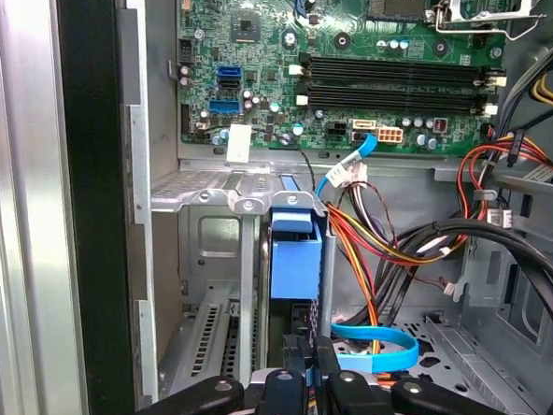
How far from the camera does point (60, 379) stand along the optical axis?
34.7cm

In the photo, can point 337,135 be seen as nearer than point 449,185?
Yes

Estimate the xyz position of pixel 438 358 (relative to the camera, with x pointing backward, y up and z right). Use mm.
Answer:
(-281, -117, 125)

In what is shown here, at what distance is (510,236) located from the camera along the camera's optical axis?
232 mm

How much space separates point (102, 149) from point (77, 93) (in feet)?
0.066

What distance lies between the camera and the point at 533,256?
21.8cm

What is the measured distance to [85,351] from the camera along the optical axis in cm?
14.8

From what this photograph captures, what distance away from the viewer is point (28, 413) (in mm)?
352

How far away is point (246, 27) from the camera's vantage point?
0.271 meters

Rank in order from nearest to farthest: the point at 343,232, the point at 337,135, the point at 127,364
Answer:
the point at 127,364 < the point at 343,232 < the point at 337,135

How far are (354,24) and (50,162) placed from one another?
0.265 m

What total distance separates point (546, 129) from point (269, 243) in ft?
0.925

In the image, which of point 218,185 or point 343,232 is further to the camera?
point 343,232

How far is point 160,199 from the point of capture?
165 mm

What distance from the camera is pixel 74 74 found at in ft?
0.416

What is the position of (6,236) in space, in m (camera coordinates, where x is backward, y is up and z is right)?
(-0.315, -0.025, -0.231)

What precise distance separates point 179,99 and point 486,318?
0.298 m

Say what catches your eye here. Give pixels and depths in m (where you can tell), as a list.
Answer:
- flat blue data cable (394,361)
- disk (294,259): 0.160 m
- green motherboard (338,64): 0.274 m
